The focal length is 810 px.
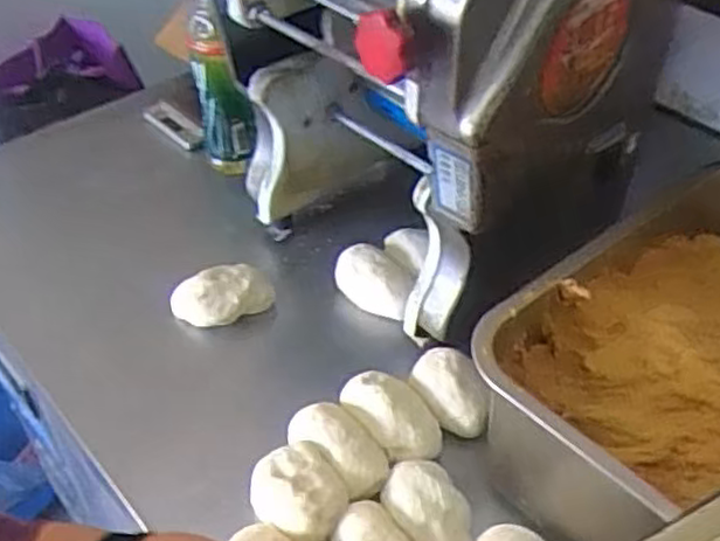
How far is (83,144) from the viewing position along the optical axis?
3.285ft

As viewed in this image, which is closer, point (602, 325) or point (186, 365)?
point (602, 325)

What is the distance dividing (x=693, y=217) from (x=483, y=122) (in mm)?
269

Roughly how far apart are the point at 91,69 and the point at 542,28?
0.929 m

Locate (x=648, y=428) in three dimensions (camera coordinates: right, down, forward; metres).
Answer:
(0.201, 0.111, 0.568)

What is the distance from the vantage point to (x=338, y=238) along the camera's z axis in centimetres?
84.3

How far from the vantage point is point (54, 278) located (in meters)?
1.034

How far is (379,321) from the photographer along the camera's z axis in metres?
0.773

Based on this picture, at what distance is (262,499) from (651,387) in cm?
29.0

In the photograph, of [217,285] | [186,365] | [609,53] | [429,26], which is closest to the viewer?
[429,26]

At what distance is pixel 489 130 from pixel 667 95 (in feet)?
1.908

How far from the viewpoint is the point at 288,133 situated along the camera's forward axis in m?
0.799

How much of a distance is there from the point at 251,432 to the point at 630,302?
49.4 centimetres

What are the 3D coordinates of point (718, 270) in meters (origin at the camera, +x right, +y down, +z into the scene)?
(0.297, 0.001, 0.684)

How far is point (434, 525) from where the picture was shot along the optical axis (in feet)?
1.861

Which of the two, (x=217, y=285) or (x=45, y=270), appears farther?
(x=45, y=270)

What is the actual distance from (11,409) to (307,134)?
2.323 feet

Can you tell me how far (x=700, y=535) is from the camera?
41.3 cm

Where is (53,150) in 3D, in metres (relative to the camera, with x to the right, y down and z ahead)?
(-0.385, -0.150, 1.019)

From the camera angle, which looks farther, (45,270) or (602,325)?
(45,270)

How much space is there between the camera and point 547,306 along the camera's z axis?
0.597 metres

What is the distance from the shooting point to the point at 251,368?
2.970 ft

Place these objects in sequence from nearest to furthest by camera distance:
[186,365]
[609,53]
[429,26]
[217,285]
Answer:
1. [429,26]
2. [609,53]
3. [217,285]
4. [186,365]
